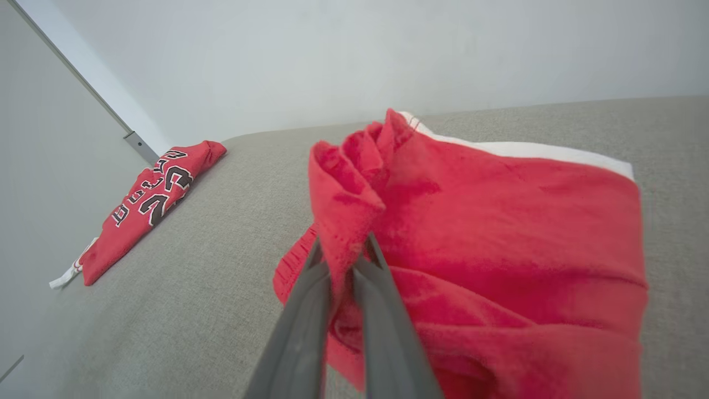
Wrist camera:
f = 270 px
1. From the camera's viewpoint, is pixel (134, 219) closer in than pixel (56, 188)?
yes
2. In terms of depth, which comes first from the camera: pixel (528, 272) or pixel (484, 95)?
pixel (528, 272)
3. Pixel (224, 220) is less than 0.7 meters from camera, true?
yes
